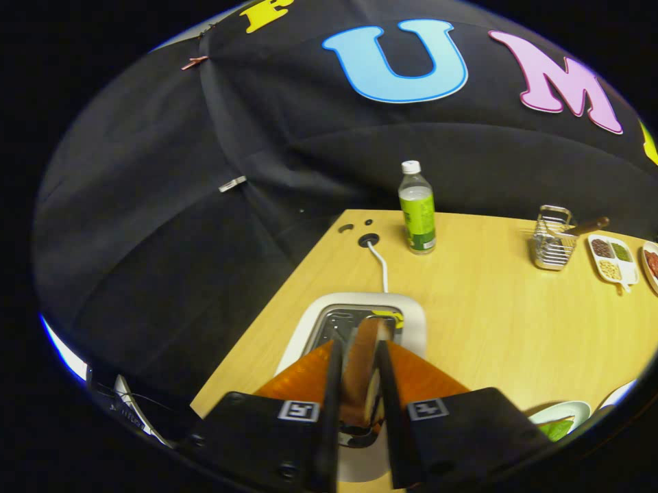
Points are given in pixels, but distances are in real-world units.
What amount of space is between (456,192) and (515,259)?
25.2cm

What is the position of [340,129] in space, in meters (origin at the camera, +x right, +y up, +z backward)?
(0.020, 0.356, -0.517)

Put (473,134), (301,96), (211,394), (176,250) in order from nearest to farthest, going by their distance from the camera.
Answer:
1. (211,394)
2. (473,134)
3. (301,96)
4. (176,250)

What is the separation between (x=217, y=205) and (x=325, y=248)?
0.42 meters

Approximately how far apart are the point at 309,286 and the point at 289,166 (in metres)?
0.45

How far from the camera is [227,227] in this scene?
2.321 ft

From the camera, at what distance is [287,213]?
0.80m

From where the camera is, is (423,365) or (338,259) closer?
(423,365)

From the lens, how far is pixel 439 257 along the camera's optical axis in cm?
40.8

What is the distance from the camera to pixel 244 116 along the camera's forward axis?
1.951 feet

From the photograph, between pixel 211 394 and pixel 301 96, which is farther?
pixel 301 96

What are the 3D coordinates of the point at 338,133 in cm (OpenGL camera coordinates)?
(1.5, 34.6, -52.8)

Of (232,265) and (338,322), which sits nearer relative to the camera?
(338,322)

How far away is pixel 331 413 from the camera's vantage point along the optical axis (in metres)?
0.06

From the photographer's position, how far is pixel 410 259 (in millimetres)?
432

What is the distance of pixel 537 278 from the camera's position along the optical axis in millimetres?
273

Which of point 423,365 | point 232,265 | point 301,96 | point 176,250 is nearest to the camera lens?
point 423,365

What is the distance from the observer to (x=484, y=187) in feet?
1.43

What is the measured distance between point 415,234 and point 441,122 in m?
0.31

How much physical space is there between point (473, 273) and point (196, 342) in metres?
0.82

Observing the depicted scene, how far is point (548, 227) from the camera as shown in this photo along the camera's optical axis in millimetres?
272

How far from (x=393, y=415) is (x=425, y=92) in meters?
0.57

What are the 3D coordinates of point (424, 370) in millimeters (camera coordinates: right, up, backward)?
(45, -70, -87)
